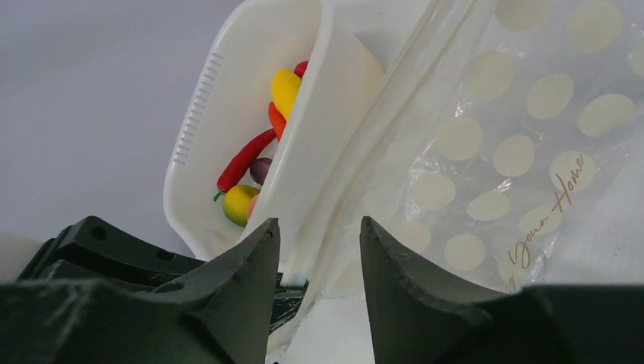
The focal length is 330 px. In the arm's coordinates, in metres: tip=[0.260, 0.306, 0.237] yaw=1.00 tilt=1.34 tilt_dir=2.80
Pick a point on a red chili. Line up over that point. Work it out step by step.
Red chili: pixel (249, 153)
Spot straight below the gripper: (489, 260)
Gap right in the image ≈ -0.319 m
Gap up in the image ≈ 0.198 m
Image right, in the arm's axes = (cos(yaw), sin(yaw)) = (cos(1.00), sin(1.00)) = (0.540, 0.841)
Image up, in the arm's axes = (-sin(yaw), cos(yaw)) = (-0.841, 0.540)
Move = gap right · image right + gap up · image up = -0.319 · (0.540, 0.841) + 0.198 · (-0.841, 0.540) = (-0.339, -0.161) m
Target = tip + move = (0.260, 0.306) + (-0.339, -0.161) = (-0.079, 0.145) m
Length of the move = √((-0.339)² + (-0.161)²) = 0.375 m
Lined up already (within 0.02 m)? 0.375 ≥ 0.02, so no
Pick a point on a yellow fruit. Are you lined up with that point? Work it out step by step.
Yellow fruit: pixel (235, 205)
Spot straight below the gripper: (489, 260)
Gap right in the image ≈ -0.331 m
Gap up in the image ≈ 0.111 m
Image right, in the arm's axes = (cos(yaw), sin(yaw)) = (cos(1.00), sin(1.00)) = (0.540, 0.841)
Image up, in the arm's axes = (-sin(yaw), cos(yaw)) = (-0.841, 0.540)
Move = gap right · image right + gap up · image up = -0.331 · (0.540, 0.841) + 0.111 · (-0.841, 0.540) = (-0.272, -0.218) m
Target = tip + move = (0.260, 0.306) + (-0.272, -0.218) = (-0.012, 0.088) m
Length of the move = √((-0.272)² + (-0.218)²) = 0.349 m
Lined up (within 0.02 m)? 0.349 ≥ 0.02, so no
